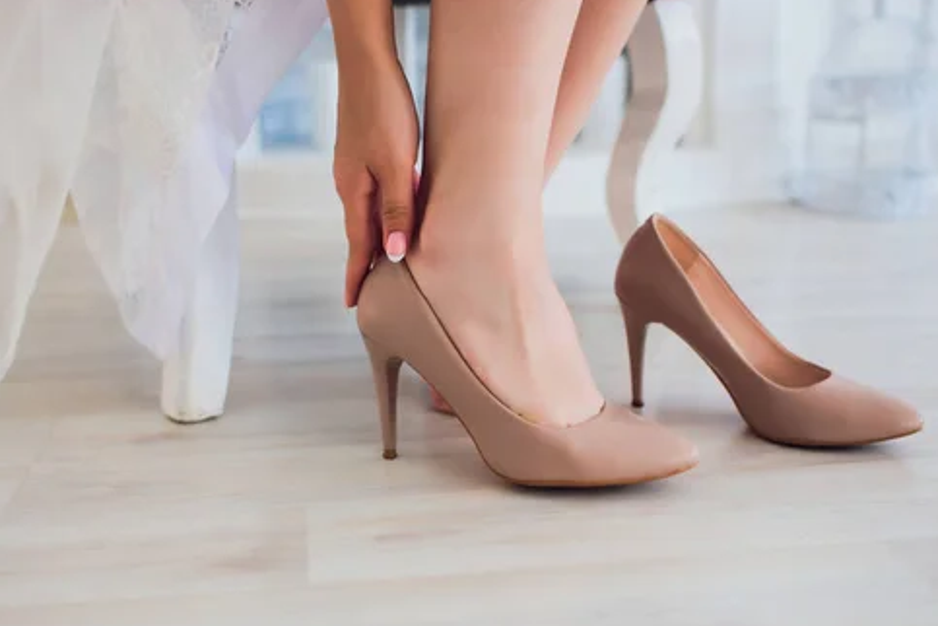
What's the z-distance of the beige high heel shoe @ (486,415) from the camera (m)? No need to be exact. 0.95 m
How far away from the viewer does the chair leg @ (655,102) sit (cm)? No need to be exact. 141 cm
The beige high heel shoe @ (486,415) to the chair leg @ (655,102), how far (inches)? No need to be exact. 22 in
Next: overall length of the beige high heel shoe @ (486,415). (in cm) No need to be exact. 21 cm
